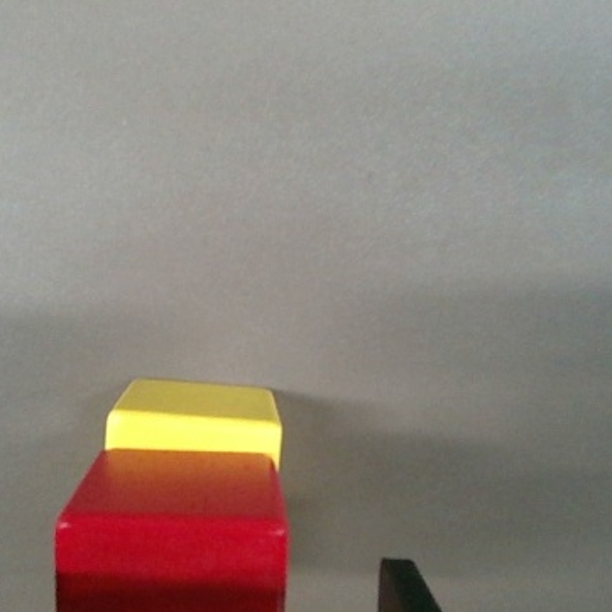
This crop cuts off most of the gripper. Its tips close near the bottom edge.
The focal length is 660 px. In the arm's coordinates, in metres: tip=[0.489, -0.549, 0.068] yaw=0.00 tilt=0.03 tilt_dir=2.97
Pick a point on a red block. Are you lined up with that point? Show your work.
Red block: at (173, 587)
Spot straight below the gripper: (187, 598)
Gap right in the picture ≈ -0.001 m
Gap up in the picture ≈ 0.012 m
Picture right, in the arm's axes = (cos(yaw), sin(yaw)) = (cos(0.00), sin(0.00)) = (1.000, 0.000)
Picture up, in the arm's axes = (-sin(yaw), cos(yaw)) = (0.000, 1.000)
Move = gap right × picture right + gap up × picture up = -0.001 × (1.000, 0.000) + 0.012 × (0.000, 1.000) = (-0.001, 0.012) m
Target = tip + move = (0.489, -0.549) + (-0.001, 0.012) = (0.488, -0.537) m
Length of the move = √((-0.001)² + 0.012²) = 0.012 m
Lined up (within 0.02 m)? 0.012 < 0.02, so yes
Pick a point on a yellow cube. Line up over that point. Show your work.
Yellow cube: at (193, 416)
Spot straight below the gripper: (187, 598)
Gap right in the picture ≈ 0.000 m
Gap up in the picture ≈ 0.041 m
Picture right, in the arm's axes = (cos(yaw), sin(yaw)) = (cos(0.00), sin(0.00)) = (1.000, 0.000)
Picture up, in the arm's axes = (-sin(yaw), cos(yaw)) = (0.000, 1.000)
Move = gap right × picture right + gap up × picture up = 0.000 × (1.000, 0.000) + 0.041 × (0.000, 1.000) = (0.000, 0.041) m
Target = tip + move = (0.489, -0.549) + (0.000, 0.041) = (0.489, -0.508) m
Length of the move = √(0.000² + 0.041²) = 0.041 m
Lined up to begin with (within 0.02 m)? 0.041 ≥ 0.02, so no
